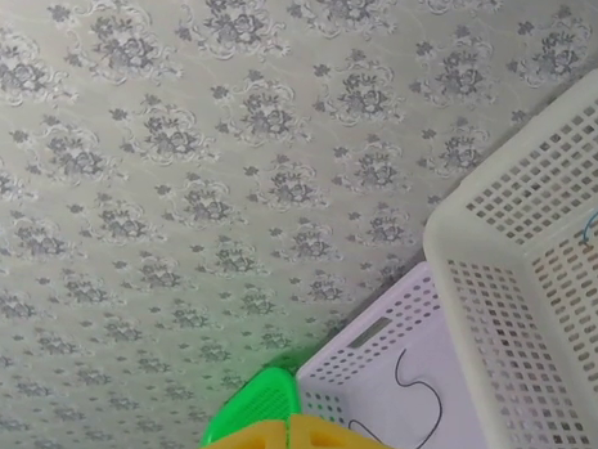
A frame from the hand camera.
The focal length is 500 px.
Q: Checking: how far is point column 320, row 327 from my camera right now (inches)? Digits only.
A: 26.7
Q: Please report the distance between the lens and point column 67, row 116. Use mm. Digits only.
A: 415
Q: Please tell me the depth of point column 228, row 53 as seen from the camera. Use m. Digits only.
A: 0.403
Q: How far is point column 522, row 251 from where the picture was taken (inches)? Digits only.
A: 20.1
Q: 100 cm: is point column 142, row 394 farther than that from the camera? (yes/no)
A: no
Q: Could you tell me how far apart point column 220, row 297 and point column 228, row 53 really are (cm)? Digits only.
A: 30.4
